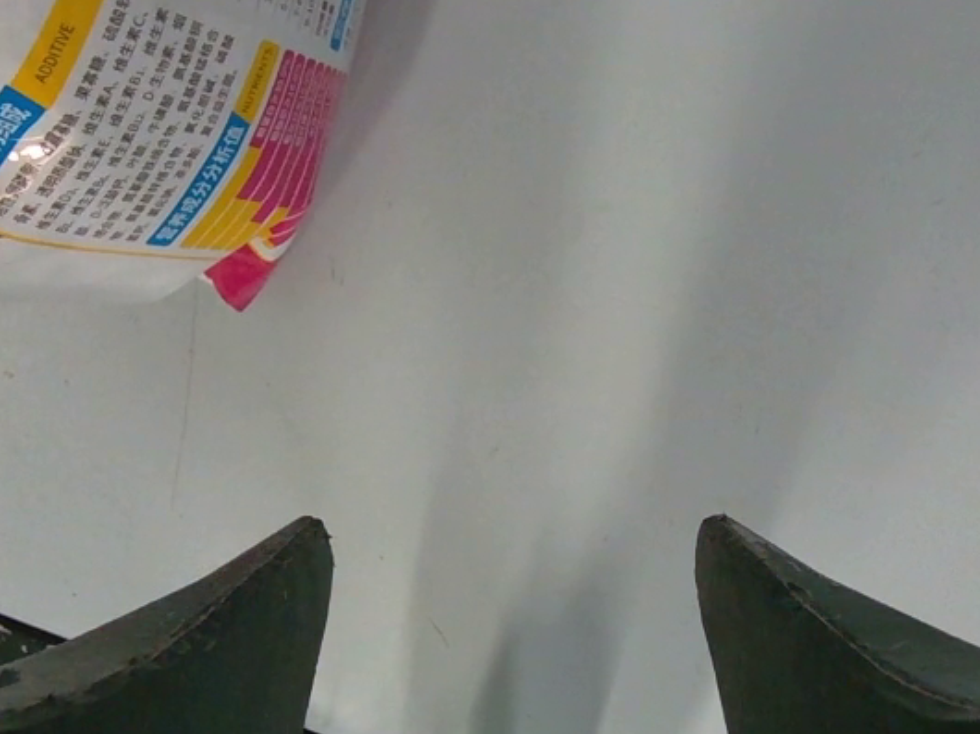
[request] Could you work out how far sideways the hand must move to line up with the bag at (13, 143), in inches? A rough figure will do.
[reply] Approximately 5 in left.
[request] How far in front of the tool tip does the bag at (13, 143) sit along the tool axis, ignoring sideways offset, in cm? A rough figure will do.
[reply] 9 cm from the fingertips.
